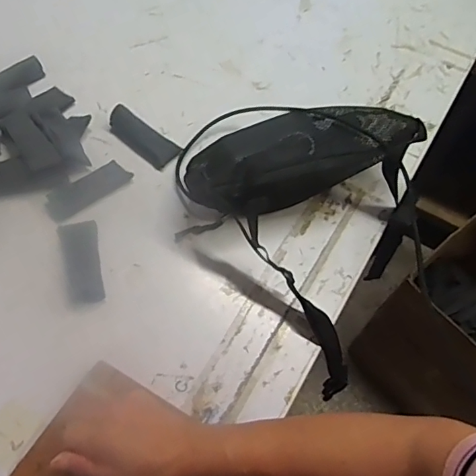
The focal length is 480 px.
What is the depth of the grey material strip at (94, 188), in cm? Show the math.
Edge pixels: (48, 212), (123, 168)
Real size ≈ 11.0 cm
Apparent size = √((123 − 48)² + (212 − 168)²) = 87 px
Distance from the camera = focal length × real size ÷ apparent size = 480 × 11.0 ÷ 87 = 60.7 cm
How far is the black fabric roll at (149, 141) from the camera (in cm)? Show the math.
Edge pixels: (112, 110), (175, 158)
Real size ≈ 10.6 cm
Apparent size = √((175 − 112)² + (158 − 110)²) = 79 px
Distance from the camera = focal length × real size ÷ apparent size = 480 × 10.6 ÷ 79 = 64.4 cm
